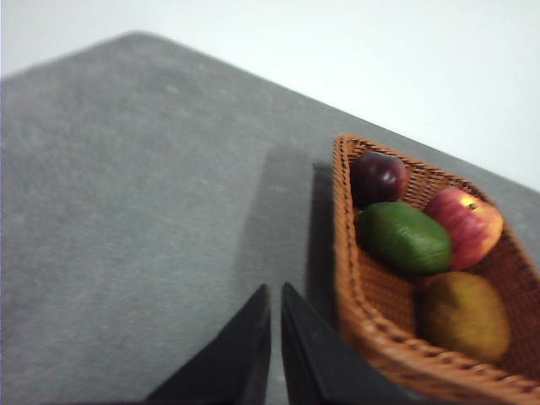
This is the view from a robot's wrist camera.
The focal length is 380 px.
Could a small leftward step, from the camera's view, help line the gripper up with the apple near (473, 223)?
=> no
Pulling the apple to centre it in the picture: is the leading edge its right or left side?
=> left
